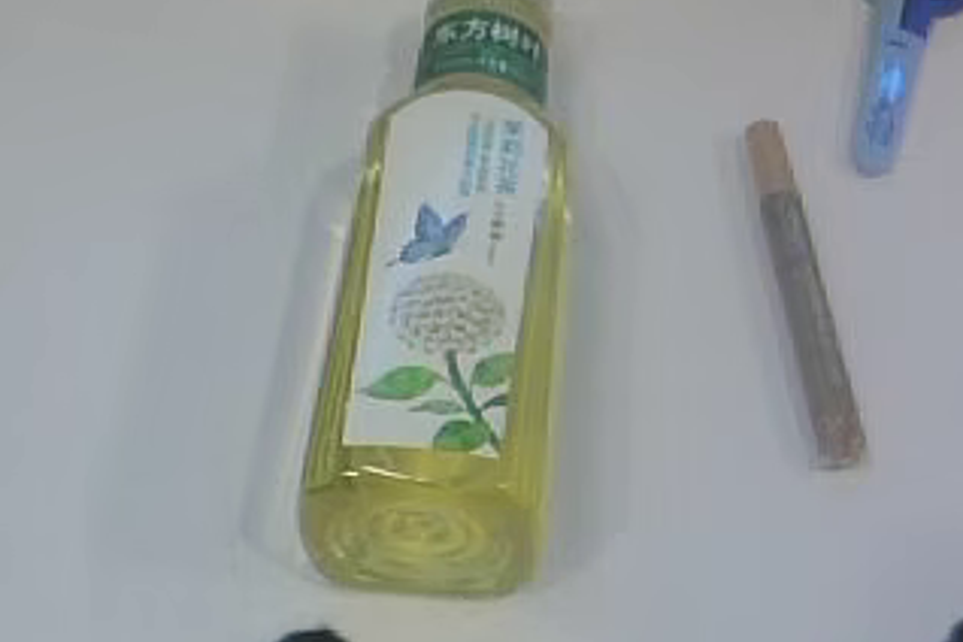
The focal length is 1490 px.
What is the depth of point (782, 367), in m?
0.449
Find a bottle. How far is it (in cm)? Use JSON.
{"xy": [422, 495], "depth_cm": 34.7}
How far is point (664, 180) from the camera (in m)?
0.487
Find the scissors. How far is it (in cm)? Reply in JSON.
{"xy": [906, 7], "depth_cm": 54.2}
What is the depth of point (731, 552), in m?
0.409
